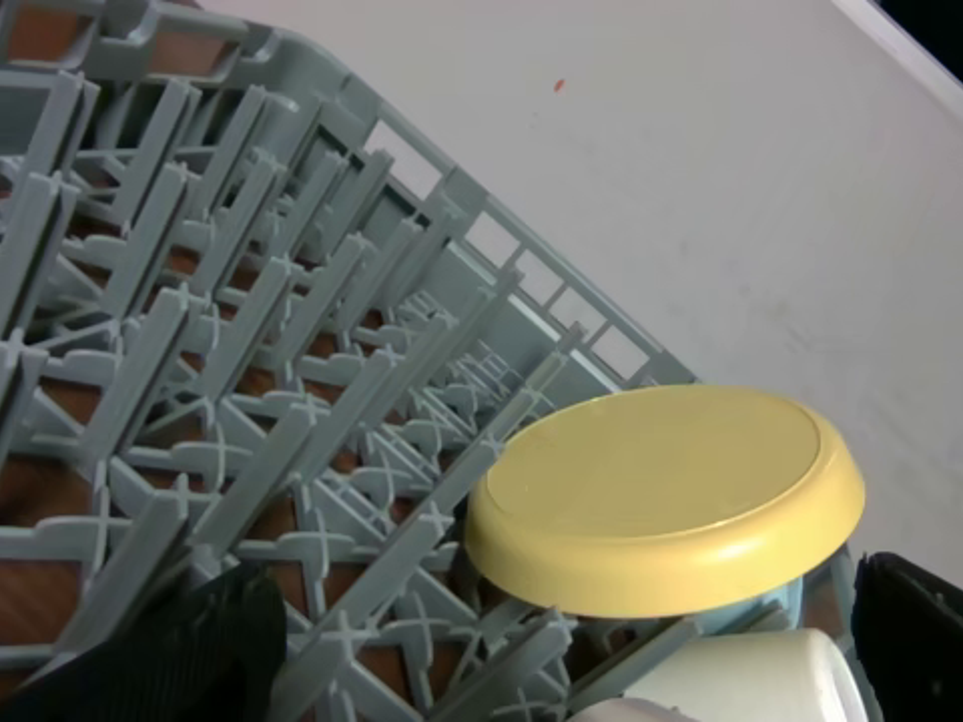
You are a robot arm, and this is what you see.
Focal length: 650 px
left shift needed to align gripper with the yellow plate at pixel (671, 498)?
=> no
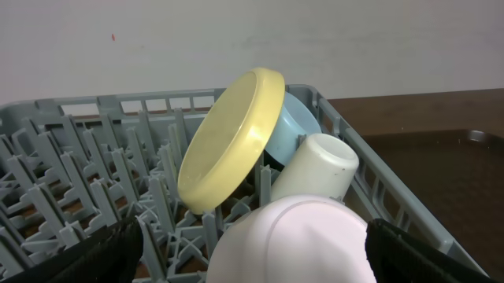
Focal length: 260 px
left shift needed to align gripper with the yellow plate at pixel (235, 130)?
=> yes
